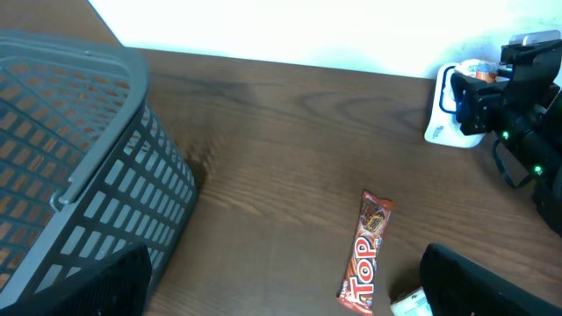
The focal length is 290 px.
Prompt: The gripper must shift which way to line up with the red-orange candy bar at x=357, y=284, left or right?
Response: Right

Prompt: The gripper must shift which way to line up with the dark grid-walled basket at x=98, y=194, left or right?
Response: Left

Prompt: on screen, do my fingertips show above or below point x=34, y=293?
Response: Above

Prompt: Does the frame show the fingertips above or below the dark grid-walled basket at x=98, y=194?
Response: Below

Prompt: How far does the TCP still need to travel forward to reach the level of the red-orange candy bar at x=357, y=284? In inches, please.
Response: 9 inches

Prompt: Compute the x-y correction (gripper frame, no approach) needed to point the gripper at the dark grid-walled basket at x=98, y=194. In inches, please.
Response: Left by 7 inches; down by 3 inches

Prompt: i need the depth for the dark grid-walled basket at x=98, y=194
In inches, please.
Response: 11 inches

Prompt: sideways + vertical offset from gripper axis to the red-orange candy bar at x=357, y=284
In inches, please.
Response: Right by 4 inches; down by 11 inches

